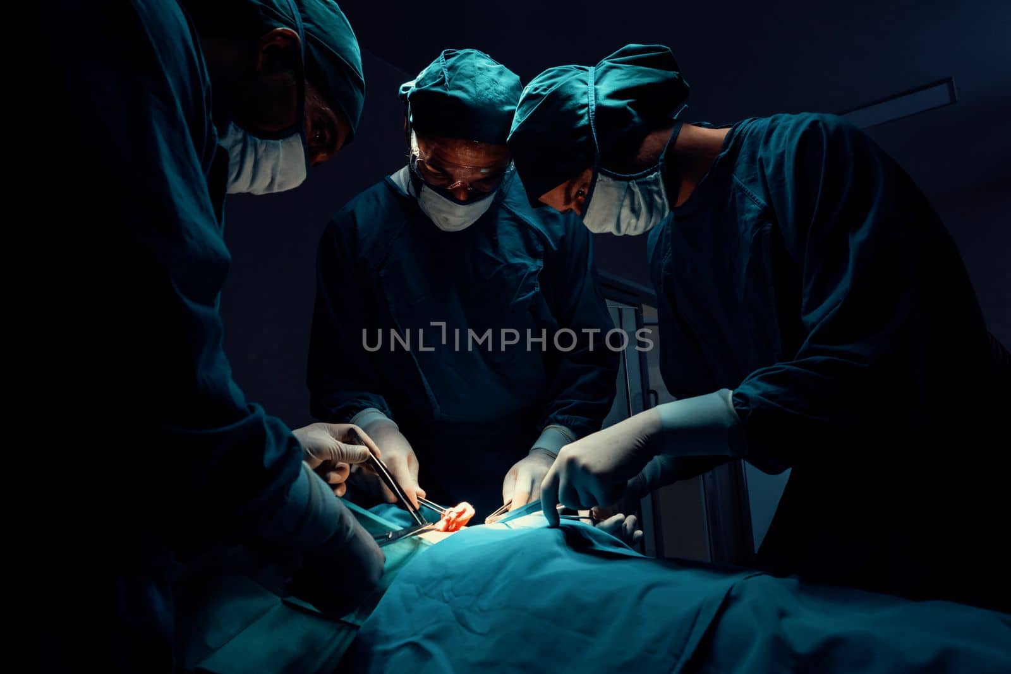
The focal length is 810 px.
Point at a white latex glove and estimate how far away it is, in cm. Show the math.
Pixel: (636, 448)
Opposite edges: (541, 492), (733, 409)
Size in the image = sqrt((733 - 541)^2 + (492 - 409)^2) = 209 px
True size ≈ 23.3 cm
Depth = focal length * true size / size in the image = 810 * 23.3 / 209 = 90.3 cm
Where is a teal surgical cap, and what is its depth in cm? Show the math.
Pixel: (591, 113)
Opposite edges: (513, 160), (677, 65)
Size in the image = sqrt((677 - 513)^2 + (160 - 65)^2) = 190 px
True size ≈ 23.6 cm
Depth = focal length * true size / size in the image = 810 * 23.6 / 190 = 100.6 cm
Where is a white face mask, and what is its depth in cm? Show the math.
Pixel: (627, 203)
Opposite edges: (582, 216), (666, 192)
Size in the image = sqrt((666 - 582)^2 + (216 - 192)^2) = 87 px
True size ≈ 11.1 cm
Depth = focal length * true size / size in the image = 810 * 11.1 / 87 = 103.3 cm
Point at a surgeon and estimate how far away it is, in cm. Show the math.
Pixel: (458, 296)
Opposite edges: (442, 54), (483, 515)
Size in the image = sqrt((483 - 442)^2 + (515 - 54)^2) = 463 px
True size ≈ 74.9 cm
Depth = focal length * true size / size in the image = 810 * 74.9 / 463 = 131.0 cm
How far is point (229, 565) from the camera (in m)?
0.848
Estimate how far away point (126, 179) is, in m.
0.598
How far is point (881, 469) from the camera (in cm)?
82.2
